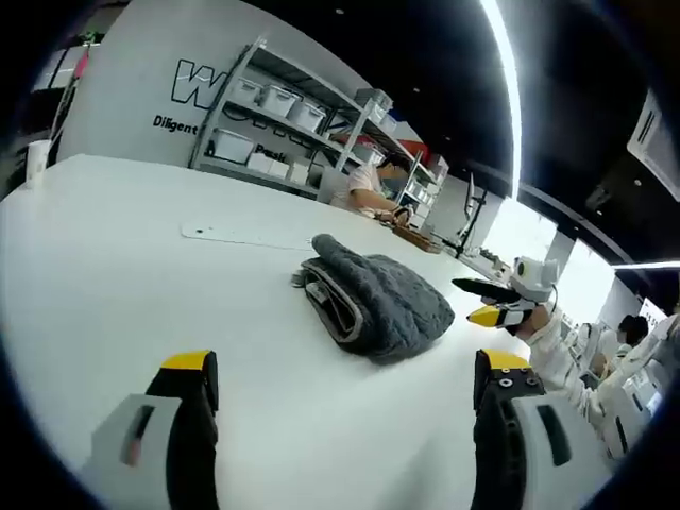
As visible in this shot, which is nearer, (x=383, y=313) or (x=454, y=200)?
(x=383, y=313)

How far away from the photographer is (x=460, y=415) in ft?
0.509

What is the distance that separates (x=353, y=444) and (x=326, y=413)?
0.098 feet

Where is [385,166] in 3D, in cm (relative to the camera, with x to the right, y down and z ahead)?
(31.0, -66.5, 156.5)

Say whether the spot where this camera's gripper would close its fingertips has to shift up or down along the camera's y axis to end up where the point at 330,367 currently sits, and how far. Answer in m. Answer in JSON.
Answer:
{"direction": "down", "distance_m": 0.045}

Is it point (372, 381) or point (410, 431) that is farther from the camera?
point (372, 381)

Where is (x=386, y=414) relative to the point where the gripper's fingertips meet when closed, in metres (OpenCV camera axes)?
(0.036, 0.075, 0.017)

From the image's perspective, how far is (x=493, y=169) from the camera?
160.59 inches

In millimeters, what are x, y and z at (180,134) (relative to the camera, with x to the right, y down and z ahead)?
(-1683, -1243, 1589)

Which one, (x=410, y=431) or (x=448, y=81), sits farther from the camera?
(x=448, y=81)

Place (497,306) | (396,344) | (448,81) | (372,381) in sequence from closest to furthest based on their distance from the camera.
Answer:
(372,381) < (396,344) < (497,306) < (448,81)

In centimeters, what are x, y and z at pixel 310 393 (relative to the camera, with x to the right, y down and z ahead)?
(-2.4, 10.0, 13.9)

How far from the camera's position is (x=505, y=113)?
6.716 feet

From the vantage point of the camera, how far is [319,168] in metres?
2.841

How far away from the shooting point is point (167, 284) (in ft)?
0.529

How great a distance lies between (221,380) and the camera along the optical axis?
0.374 feet

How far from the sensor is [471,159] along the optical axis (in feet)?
14.058

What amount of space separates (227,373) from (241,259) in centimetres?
17.6

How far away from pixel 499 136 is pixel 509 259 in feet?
9.938

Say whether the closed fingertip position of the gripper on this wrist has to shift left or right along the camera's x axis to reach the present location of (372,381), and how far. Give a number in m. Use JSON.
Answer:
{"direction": "right", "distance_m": 0.028}

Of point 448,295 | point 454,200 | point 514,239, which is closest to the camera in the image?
point 448,295

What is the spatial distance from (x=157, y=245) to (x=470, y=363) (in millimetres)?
443

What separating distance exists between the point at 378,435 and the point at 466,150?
17.219 feet

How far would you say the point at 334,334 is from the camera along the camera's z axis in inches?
8.46

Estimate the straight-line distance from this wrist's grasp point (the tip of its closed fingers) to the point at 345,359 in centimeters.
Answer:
8.0

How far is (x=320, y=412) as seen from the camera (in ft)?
0.412
